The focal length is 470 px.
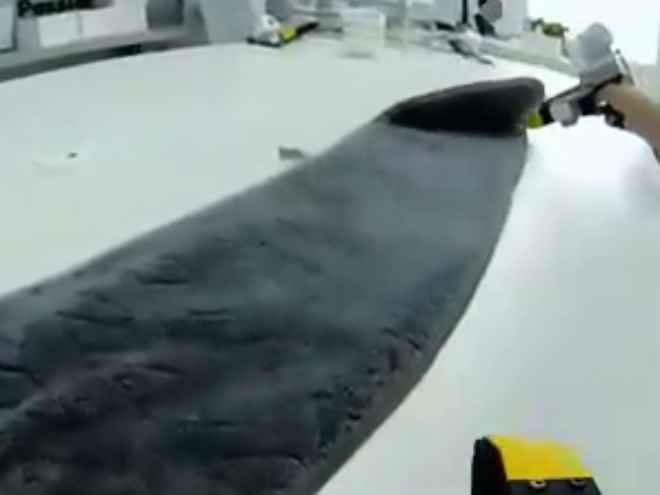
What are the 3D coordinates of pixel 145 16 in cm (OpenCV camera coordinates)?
(-98.9, -134.6, 232.8)

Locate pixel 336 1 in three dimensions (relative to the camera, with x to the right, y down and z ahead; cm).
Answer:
(16.8, -212.4, 373.9)

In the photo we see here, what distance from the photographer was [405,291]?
24.1cm

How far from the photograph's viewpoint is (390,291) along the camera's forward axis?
0.786ft

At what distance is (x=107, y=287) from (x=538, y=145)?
0.57m

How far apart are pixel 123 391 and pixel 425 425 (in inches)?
4.57

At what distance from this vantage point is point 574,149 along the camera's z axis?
1.953ft

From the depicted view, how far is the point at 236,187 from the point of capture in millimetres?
349

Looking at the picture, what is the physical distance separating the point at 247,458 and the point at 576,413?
15.0cm

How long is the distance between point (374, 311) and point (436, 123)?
1.155 ft

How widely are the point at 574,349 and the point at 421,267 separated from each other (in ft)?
0.33

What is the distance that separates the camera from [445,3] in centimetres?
520.8

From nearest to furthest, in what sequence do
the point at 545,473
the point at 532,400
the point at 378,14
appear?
the point at 545,473 < the point at 532,400 < the point at 378,14

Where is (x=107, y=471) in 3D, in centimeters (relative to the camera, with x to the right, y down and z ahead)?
(-6.3, 7.0, 12.0)

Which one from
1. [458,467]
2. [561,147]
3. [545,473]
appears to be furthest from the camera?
[561,147]

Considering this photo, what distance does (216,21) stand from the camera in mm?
2311

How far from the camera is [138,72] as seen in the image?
80.4 centimetres

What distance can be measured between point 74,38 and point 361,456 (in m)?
2.38

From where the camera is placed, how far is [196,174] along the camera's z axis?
0.37 meters

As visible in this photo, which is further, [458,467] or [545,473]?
[458,467]

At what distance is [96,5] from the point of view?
231.9cm

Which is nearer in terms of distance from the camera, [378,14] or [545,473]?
[545,473]

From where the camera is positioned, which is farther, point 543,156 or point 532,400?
point 543,156
